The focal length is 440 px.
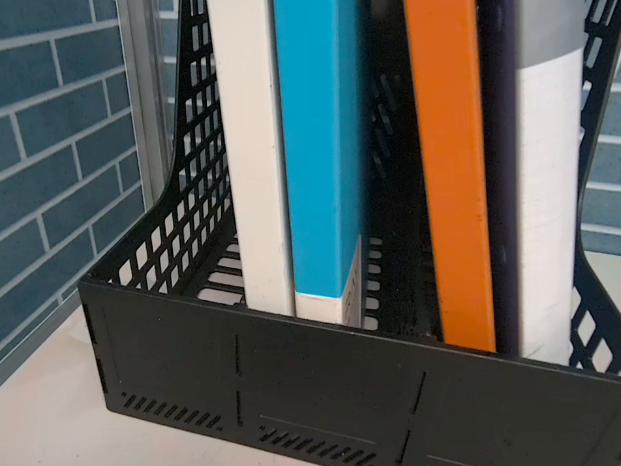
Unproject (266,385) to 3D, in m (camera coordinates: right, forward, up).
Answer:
(-0.023, 0.211, -0.070)

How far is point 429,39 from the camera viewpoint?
0.503 ft

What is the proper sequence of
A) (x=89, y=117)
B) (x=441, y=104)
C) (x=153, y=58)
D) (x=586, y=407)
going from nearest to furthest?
(x=441, y=104) < (x=586, y=407) < (x=89, y=117) < (x=153, y=58)

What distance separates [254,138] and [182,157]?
0.147m

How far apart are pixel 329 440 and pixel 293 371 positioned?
0.143ft

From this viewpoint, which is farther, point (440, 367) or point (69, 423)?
point (69, 423)

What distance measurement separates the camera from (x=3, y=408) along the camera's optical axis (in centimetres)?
23.9

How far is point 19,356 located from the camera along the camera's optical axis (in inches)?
10.78

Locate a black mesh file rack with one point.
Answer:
(318, 380)

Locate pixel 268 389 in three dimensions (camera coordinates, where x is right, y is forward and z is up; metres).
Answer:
(-0.022, 0.212, -0.072)

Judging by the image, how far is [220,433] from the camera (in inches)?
9.20

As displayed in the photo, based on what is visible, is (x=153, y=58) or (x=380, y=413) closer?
(x=380, y=413)

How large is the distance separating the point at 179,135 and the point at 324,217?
0.150m

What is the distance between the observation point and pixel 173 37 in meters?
0.444

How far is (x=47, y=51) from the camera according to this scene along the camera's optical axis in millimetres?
332

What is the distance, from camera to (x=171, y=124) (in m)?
0.478

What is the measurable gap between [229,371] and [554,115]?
164mm

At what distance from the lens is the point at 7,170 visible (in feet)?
1.011
